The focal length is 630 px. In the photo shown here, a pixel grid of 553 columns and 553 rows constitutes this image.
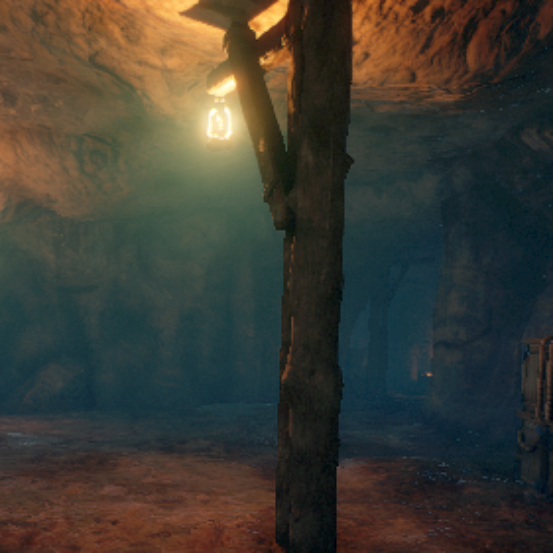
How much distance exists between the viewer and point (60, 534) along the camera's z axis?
4.83 metres

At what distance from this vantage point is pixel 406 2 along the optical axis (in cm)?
668

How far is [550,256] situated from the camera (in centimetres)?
1334

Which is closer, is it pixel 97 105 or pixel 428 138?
pixel 97 105

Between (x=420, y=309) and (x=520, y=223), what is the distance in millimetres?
11668

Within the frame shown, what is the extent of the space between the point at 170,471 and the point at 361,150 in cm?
763

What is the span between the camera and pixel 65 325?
1684 cm

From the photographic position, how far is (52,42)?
7.74 m

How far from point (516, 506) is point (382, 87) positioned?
481 centimetres

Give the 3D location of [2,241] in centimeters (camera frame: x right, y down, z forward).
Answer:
(-722, -100, 1612)

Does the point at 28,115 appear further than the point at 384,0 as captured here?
Yes

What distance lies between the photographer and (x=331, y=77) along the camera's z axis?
504 centimetres

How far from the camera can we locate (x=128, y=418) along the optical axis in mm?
13756

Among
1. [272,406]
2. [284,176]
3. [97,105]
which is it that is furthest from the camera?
[272,406]

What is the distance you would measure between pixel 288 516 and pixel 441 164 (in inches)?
393

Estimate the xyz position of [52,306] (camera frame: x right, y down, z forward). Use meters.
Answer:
(-6.21, 0.76, 16.87)

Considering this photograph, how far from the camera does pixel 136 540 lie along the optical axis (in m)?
4.77

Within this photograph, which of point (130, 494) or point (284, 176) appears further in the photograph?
point (130, 494)

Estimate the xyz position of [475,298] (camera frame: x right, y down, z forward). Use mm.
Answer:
(3701, 570, 13583)

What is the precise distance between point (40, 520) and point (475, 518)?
4.13 metres

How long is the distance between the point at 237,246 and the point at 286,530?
44.5ft

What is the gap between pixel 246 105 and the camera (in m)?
5.60

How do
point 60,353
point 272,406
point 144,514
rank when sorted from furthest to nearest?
point 60,353
point 272,406
point 144,514
